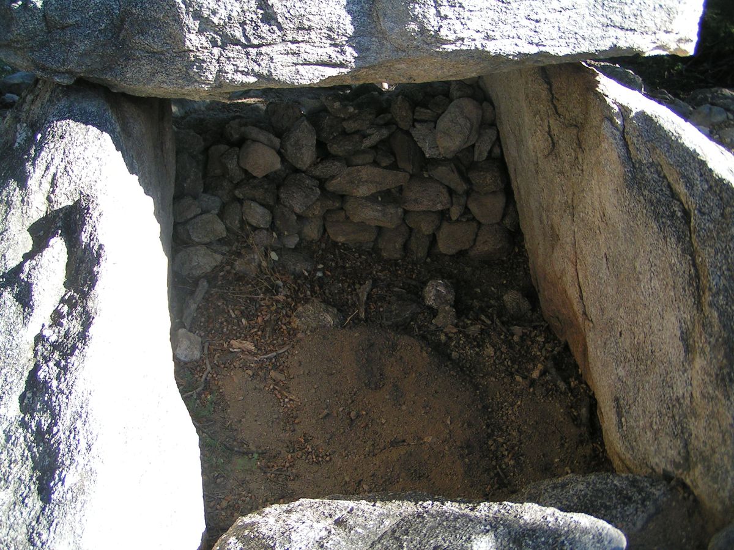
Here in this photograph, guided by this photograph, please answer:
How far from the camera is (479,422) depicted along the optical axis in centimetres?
281

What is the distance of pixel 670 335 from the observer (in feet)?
6.88

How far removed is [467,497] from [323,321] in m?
0.87

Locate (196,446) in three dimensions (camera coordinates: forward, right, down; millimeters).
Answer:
(1976, -439, 443)

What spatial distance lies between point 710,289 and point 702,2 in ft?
3.45

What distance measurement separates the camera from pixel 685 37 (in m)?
2.39

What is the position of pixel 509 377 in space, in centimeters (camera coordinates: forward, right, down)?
(297, 55, 40)

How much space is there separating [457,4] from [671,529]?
151 centimetres

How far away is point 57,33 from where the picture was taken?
214 centimetres

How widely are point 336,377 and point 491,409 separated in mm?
592

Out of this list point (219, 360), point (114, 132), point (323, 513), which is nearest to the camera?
point (323, 513)

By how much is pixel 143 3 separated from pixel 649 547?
195 centimetres

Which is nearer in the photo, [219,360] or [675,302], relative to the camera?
[675,302]

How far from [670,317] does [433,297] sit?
3.85 feet

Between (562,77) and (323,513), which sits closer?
(323,513)

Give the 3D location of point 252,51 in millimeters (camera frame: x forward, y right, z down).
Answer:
(2154, -323, -631)

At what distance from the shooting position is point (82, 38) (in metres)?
2.14

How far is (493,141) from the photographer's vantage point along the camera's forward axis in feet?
10.2

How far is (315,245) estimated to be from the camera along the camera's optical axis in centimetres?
323

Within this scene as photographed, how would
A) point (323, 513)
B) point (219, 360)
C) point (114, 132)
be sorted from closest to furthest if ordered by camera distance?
1. point (323, 513)
2. point (114, 132)
3. point (219, 360)

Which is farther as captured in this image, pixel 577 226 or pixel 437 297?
pixel 437 297

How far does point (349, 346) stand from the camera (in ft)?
9.65

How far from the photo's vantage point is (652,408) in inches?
86.4
